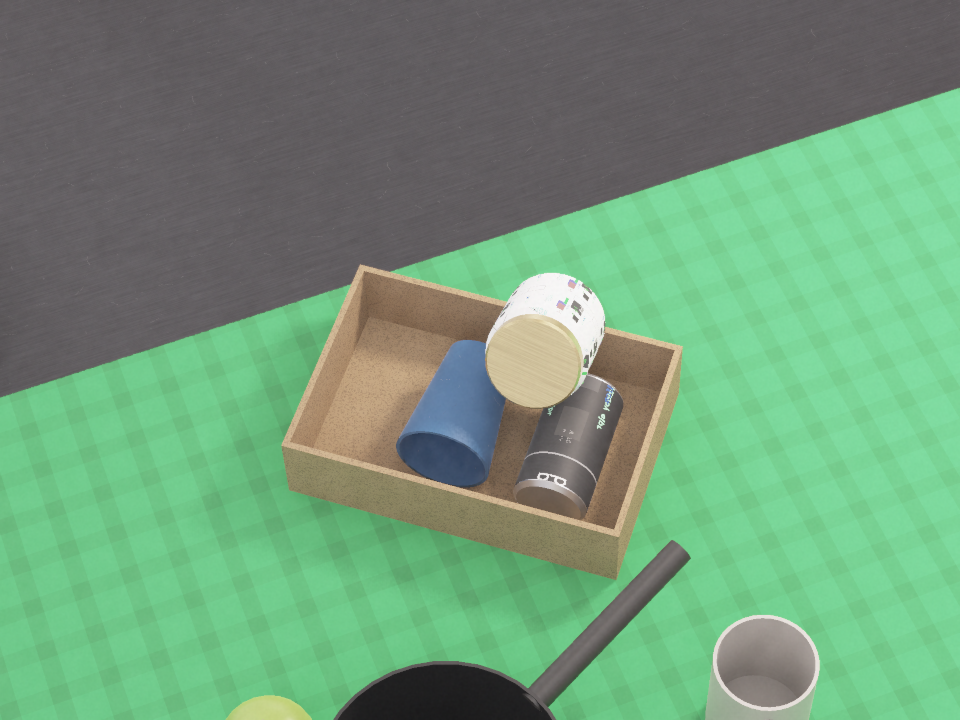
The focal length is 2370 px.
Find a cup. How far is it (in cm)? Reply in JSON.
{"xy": [455, 421], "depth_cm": 202.4}
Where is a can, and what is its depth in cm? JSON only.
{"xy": [570, 450], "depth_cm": 202.5}
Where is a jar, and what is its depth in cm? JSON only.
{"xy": [544, 340], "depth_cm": 197.2}
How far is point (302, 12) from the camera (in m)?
3.631
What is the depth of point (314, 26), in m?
3.615
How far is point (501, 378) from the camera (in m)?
1.994
